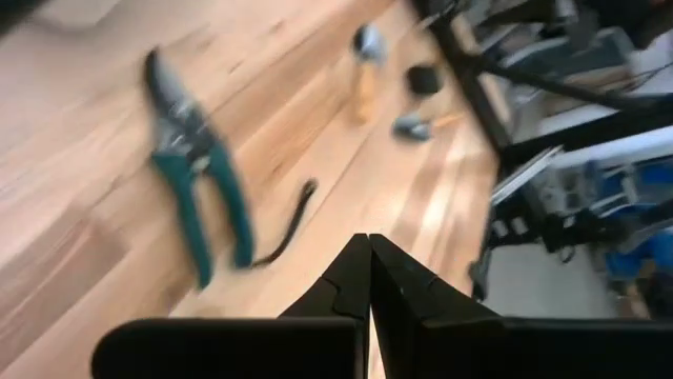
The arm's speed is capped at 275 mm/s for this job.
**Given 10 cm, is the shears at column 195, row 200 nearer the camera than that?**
Nope

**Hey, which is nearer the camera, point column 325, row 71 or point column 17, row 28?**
point column 17, row 28

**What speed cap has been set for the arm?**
The arm's speed is capped at 275 mm/s.

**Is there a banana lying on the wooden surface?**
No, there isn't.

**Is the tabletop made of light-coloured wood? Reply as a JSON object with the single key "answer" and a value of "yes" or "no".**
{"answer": "yes"}

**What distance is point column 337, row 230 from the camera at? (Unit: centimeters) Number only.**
38.6

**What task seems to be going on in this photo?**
A gripper seems to be moving over a table of hand tools, perhaps to pick one up.

